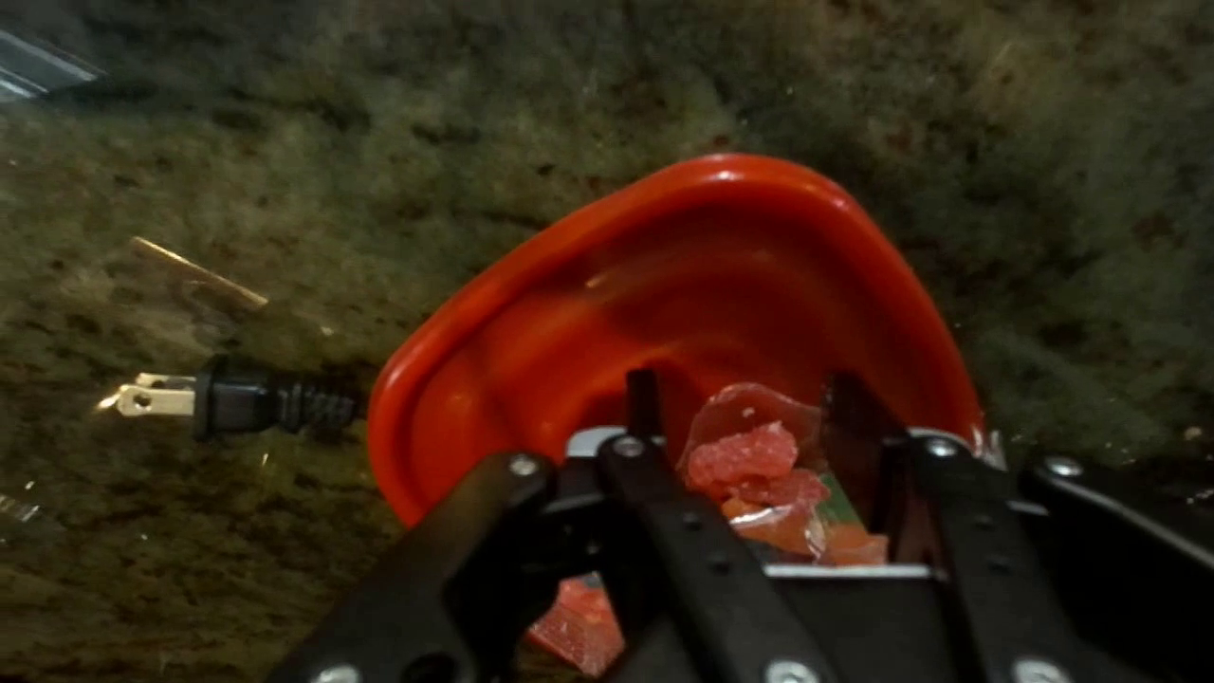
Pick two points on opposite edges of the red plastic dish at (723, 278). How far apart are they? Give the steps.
Actual size ≈ 13.5 cm
Edges: (385, 366), (920, 285)
Size in pixels = √((920 - 385)² + (366 - 285)²) = 541 px
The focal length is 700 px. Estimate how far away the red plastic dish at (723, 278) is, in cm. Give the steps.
Depth = focal length · actual size / size in pixels = 700 · 13.5 / 541 = 17.5 cm
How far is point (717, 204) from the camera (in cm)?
15.9
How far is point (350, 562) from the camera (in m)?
0.232
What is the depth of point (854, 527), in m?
0.197
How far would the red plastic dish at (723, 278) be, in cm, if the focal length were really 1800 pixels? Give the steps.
Depth = focal length · actual size / size in pixels = 1800 · 13.5 / 541 = 44.9 cm
